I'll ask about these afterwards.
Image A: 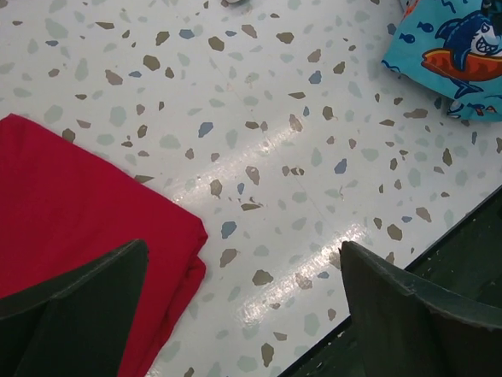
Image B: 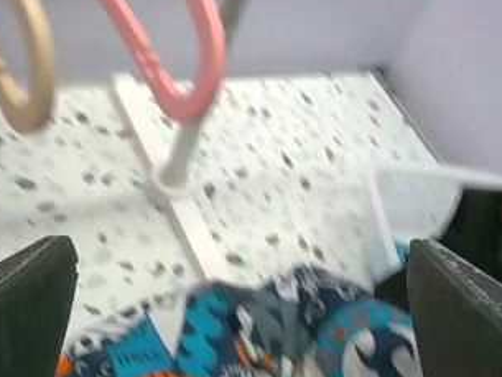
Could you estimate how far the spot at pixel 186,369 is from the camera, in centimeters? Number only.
54.8
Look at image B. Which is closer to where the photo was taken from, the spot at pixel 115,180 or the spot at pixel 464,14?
spot at pixel 115,180
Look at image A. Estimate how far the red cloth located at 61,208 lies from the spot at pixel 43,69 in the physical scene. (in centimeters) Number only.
14.1
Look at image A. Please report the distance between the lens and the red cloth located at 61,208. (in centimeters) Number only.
29.2
